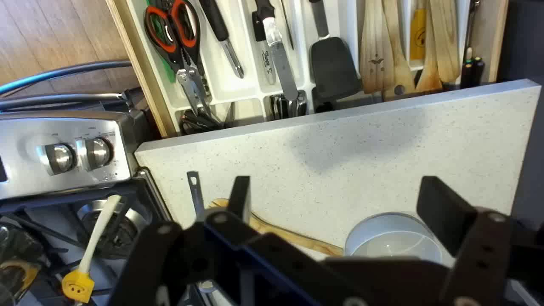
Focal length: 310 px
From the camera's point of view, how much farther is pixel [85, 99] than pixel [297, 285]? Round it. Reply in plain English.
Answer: Just about 58 centimeters.
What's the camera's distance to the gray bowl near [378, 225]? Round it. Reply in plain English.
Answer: About 58 centimeters from the camera.
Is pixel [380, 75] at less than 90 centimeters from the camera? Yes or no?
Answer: yes
